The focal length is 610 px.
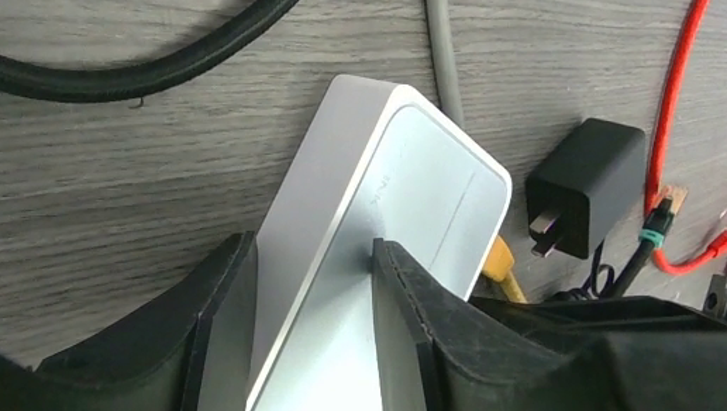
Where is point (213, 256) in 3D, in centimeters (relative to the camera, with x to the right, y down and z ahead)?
(-3.2, 1.1, 12.6)

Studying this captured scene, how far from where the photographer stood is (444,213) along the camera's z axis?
16.9 centimetres

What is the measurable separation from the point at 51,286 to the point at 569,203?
186 millimetres

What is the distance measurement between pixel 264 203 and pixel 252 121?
2.2cm

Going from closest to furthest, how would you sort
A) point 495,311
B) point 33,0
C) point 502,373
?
point 502,373 → point 33,0 → point 495,311

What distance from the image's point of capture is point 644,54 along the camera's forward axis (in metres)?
0.302

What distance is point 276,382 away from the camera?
143 mm

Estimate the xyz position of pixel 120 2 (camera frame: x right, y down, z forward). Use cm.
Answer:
(-4.7, -3.9, 11.2)

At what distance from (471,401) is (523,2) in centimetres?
18.5

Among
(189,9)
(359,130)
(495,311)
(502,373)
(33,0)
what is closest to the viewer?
(502,373)

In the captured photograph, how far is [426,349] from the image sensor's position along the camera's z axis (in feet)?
0.271

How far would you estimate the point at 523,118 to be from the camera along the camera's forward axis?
9.23 inches

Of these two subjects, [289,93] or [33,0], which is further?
[289,93]

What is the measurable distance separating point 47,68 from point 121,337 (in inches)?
2.06

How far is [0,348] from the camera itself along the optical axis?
11.5 centimetres

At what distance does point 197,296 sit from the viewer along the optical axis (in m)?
0.103

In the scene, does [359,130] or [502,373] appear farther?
[359,130]

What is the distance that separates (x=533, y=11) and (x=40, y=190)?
0.176 metres

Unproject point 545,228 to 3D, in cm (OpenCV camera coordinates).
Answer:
(7.3, 0.9, 25.0)

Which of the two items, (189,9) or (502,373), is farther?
(189,9)

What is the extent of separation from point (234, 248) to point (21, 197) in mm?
44

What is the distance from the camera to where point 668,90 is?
33.1 centimetres

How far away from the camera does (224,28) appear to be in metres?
0.124
